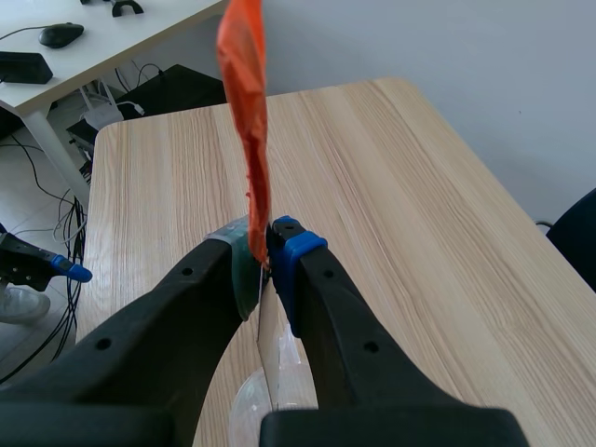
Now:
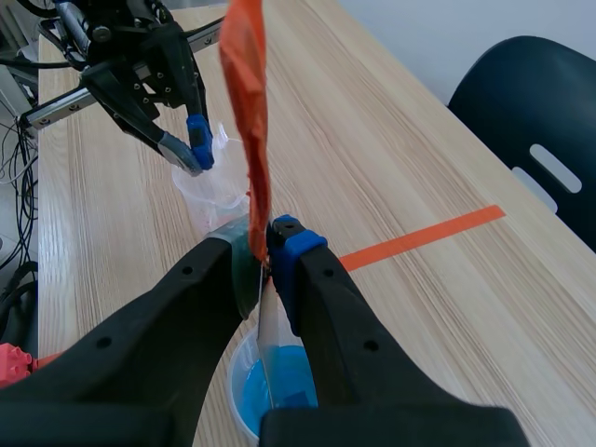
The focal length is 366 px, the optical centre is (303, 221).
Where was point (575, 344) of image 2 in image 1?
out of view
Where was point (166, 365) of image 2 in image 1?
on the gripper
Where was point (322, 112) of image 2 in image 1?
[405, 260]
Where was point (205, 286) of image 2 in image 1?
on the gripper
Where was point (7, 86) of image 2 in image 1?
[65, 168]
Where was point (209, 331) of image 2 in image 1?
on the gripper
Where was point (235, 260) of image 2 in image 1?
on the gripper
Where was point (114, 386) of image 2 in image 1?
on the gripper
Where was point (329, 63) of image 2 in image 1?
[410, 182]
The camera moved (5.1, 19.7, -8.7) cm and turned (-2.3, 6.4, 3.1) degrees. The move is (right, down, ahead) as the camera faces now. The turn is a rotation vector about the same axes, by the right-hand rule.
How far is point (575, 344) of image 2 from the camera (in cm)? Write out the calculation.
Match in image 1: out of view, so can't triangulate
Depth ≈ 36.5 cm
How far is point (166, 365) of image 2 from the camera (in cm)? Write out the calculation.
Match in image 1: it moves with the camera, so can't triangulate
Depth ≈ 7.4 cm
